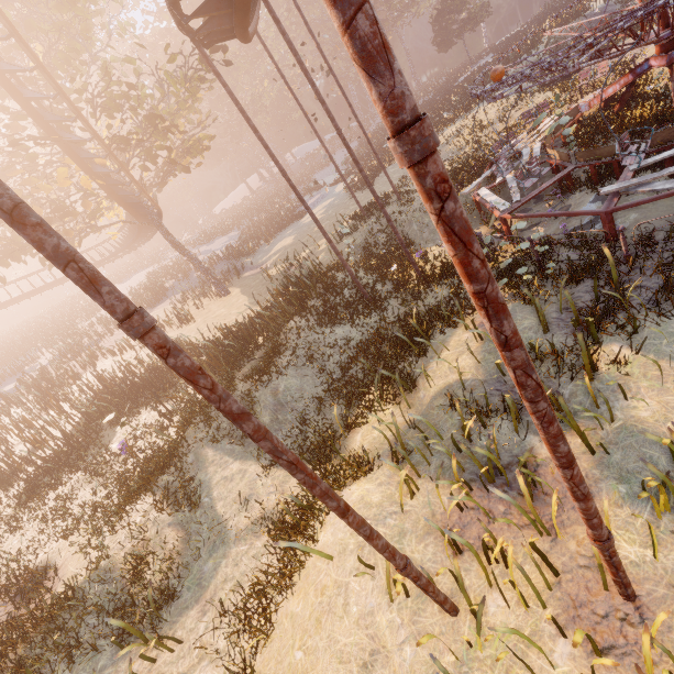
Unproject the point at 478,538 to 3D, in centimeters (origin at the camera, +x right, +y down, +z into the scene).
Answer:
(225, 319, 561)

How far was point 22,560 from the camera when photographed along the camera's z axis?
34.3 ft

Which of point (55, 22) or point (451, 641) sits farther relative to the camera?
point (55, 22)

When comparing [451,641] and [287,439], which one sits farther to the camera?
[287,439]

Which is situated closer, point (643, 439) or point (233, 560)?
point (643, 439)

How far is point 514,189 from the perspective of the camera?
11.8 m

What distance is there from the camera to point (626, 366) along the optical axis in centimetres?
630

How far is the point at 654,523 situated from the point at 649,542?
0.28 m

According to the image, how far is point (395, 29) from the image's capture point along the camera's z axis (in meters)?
53.6

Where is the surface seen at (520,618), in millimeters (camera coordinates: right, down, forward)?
(2314, 3540, 4464)

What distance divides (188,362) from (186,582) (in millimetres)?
8040

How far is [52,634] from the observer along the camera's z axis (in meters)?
7.77

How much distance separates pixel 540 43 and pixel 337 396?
115 ft

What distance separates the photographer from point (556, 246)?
9935mm

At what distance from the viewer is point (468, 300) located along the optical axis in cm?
1045

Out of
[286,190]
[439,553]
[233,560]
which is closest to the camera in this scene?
[439,553]

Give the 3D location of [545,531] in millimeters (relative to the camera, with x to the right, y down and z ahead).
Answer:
(2999, 2788, 5064)

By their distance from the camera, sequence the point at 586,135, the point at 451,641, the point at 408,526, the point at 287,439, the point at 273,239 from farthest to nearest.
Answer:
the point at 273,239, the point at 586,135, the point at 287,439, the point at 408,526, the point at 451,641

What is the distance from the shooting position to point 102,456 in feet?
45.1

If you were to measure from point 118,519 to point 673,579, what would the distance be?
11557 mm

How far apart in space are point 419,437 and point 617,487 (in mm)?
3108

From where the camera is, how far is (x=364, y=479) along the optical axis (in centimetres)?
733

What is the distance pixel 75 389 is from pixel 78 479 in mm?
9477
